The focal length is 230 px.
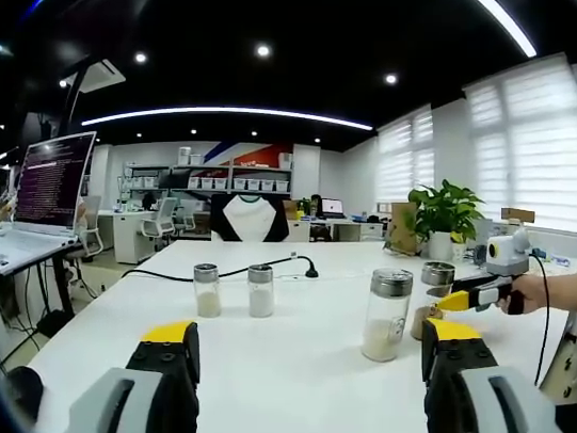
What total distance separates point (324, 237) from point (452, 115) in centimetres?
293.7

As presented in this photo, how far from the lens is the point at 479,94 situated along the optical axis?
165.5 centimetres

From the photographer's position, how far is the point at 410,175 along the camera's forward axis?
3179mm

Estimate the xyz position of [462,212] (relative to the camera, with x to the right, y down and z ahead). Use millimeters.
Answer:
(712, -23, 722)

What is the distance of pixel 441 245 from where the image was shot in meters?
0.793

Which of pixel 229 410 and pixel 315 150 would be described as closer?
pixel 229 410

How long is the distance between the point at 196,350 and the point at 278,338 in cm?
23.9

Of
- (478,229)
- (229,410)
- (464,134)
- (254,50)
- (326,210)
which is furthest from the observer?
(326,210)

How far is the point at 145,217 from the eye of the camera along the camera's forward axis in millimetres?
2975

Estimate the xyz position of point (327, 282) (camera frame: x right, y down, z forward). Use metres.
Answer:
(0.103, 0.175, 0.573)

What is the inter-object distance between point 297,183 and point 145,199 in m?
3.878

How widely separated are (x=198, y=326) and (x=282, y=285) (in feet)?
0.864

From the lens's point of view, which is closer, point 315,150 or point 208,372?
point 208,372

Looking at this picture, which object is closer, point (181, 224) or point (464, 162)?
point (464, 162)

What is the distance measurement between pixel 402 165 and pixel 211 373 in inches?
152.70

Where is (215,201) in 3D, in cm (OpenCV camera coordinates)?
(-40.4, -8.7, 120.1)

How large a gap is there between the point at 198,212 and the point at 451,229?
15.516ft

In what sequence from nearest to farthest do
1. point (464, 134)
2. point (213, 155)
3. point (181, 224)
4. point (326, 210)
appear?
point (464, 134) → point (326, 210) → point (181, 224) → point (213, 155)

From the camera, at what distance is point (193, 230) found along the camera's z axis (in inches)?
166.09

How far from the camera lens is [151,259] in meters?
0.664

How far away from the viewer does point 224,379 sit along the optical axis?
0.661 ft

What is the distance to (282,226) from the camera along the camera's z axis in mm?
1325

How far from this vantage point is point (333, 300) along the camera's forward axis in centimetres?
45.2
